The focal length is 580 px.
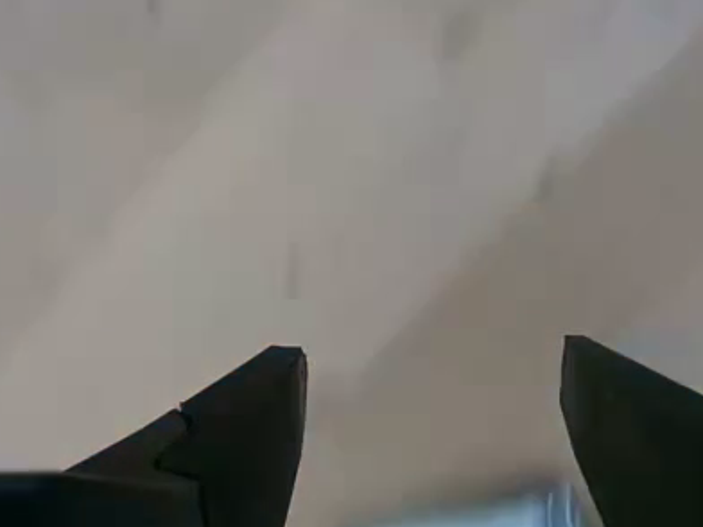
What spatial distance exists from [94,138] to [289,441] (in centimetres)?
15.2

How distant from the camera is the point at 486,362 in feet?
0.609

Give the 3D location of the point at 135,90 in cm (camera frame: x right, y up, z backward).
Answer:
(-7.2, 5.8, -19.7)

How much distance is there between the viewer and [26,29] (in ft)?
0.662

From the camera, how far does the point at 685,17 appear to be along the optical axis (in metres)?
0.165

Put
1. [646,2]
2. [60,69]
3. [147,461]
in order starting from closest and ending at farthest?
[147,461] < [646,2] < [60,69]

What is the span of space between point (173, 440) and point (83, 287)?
158mm

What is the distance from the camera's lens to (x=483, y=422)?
188mm

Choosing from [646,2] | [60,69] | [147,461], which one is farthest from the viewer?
[60,69]

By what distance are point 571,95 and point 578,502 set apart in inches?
4.90

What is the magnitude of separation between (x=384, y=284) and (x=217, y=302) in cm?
5.7

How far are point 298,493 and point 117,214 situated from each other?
11.4 cm

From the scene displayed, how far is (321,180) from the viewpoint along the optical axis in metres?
0.189

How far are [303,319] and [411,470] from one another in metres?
0.062

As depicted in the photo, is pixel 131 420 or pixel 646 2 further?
pixel 131 420

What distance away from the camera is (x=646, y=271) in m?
0.174

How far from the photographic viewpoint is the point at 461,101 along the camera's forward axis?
0.587ft

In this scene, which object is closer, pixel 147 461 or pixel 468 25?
pixel 147 461

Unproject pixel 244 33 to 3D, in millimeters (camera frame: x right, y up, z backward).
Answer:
(-35, 75, -189)

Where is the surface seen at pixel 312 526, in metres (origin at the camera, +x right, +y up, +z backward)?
(-0.013, -0.090, -0.201)

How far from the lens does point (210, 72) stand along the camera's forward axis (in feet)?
0.630

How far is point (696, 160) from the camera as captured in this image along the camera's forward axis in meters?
0.169

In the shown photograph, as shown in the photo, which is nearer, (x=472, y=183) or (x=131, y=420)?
(x=472, y=183)
